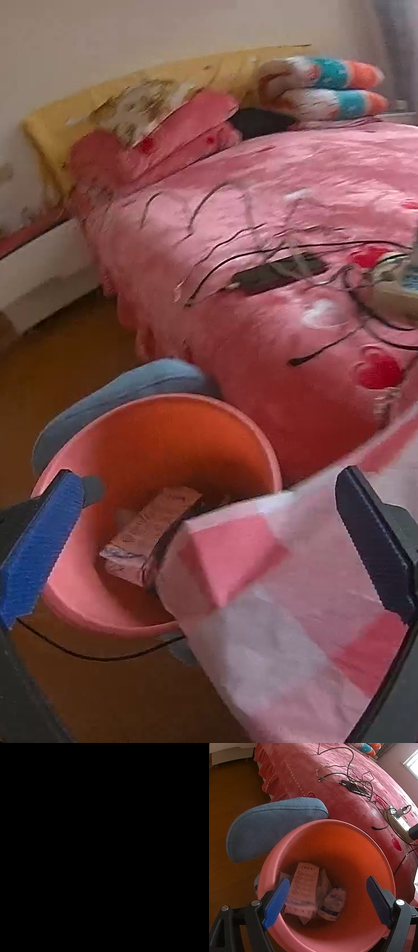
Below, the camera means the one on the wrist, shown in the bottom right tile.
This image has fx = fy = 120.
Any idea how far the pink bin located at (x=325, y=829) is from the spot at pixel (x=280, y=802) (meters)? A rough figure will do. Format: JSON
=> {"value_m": 0.10}
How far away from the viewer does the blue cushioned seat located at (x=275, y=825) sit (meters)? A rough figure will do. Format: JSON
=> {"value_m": 0.21}
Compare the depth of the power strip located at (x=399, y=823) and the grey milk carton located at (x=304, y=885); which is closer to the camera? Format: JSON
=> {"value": "grey milk carton"}
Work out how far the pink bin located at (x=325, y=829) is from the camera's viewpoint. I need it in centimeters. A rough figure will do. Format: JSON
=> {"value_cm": 19}
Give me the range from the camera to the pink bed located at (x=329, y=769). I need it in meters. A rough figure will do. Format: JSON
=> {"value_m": 0.37}
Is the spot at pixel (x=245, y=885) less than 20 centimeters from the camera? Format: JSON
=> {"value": false}
